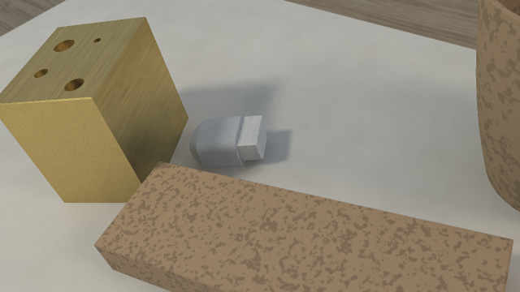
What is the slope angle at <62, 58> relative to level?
Roughly 0°.
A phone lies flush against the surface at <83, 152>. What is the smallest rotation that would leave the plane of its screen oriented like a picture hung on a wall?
Roughly 0°.
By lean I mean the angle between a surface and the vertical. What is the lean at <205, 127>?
Roughly 89°.
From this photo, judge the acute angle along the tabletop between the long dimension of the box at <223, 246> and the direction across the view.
Roughly 26°.
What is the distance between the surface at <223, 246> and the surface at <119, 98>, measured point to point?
Roughly 8.9 centimeters.
